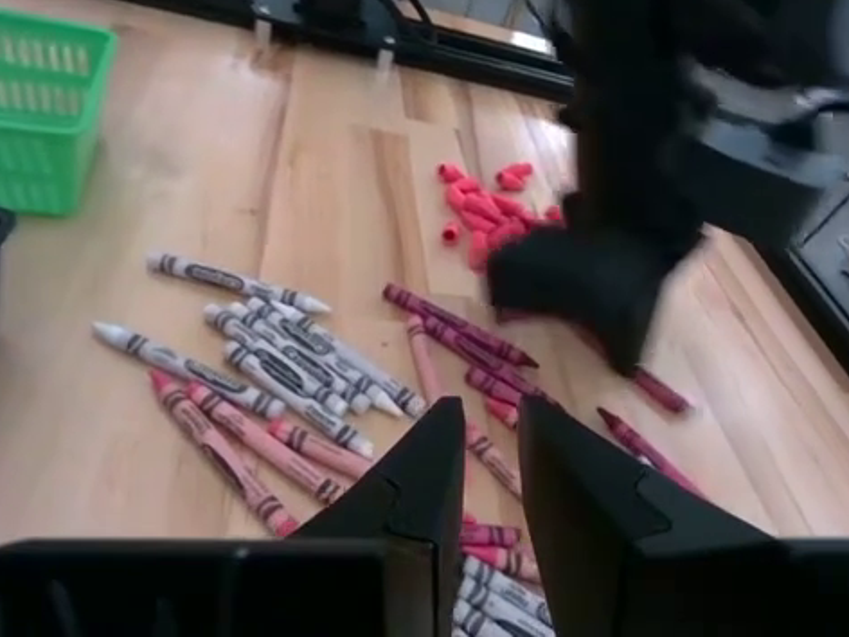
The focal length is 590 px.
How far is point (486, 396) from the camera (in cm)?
28.7
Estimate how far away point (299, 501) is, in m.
0.222
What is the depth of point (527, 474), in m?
0.096
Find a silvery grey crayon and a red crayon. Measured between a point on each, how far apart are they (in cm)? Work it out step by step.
Silvery grey crayon: pixel (153, 355), depth ~ 24.4 cm
Red crayon: pixel (398, 296), depth ~ 31.4 cm
Gap in the image plane ~ 10.1 cm
Depth gap = 31.4 - 24.4 = 7.0 cm
Distance = sqrt(gap in the image plane**2 + depth gap**2) = sqrt(10.1**2 + 7.0**2) = 12.3 cm
